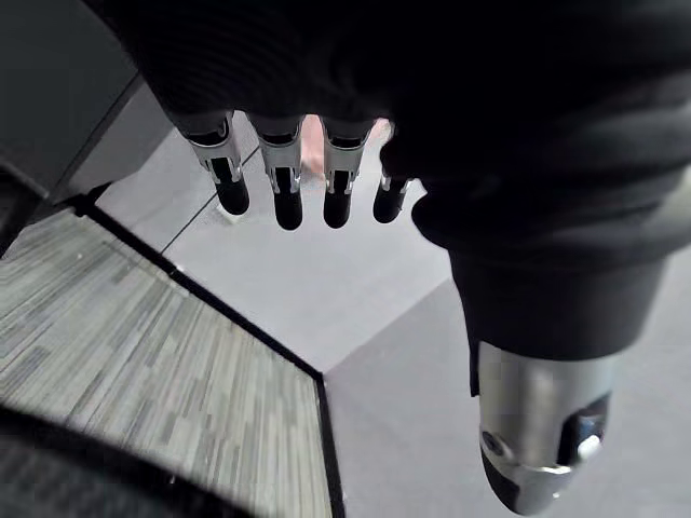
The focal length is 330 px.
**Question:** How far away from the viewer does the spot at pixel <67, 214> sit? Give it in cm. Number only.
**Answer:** 90.5

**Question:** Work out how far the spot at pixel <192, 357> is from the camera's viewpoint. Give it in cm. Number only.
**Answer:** 89.3

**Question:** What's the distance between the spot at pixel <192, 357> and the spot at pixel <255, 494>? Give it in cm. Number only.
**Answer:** 37.6

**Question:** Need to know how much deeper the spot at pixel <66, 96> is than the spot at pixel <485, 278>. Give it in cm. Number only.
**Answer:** 43.3

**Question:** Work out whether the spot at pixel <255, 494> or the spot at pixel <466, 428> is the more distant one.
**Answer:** spot at pixel <466, 428>

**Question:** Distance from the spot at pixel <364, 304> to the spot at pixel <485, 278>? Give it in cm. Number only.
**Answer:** 128.8

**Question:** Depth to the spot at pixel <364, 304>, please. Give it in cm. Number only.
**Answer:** 139.0

